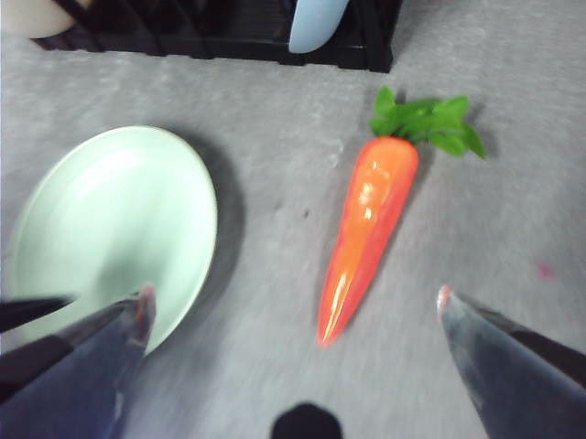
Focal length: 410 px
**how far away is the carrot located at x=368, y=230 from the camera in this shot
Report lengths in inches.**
Approx. 10.2 in

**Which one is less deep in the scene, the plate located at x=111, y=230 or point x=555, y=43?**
Point x=555, y=43

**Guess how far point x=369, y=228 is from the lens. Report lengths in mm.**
Approx. 258 mm

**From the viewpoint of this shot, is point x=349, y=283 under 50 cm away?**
Yes

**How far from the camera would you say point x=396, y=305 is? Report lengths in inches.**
Approx. 10.6 in

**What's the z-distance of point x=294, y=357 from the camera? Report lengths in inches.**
Approx. 11.1 in

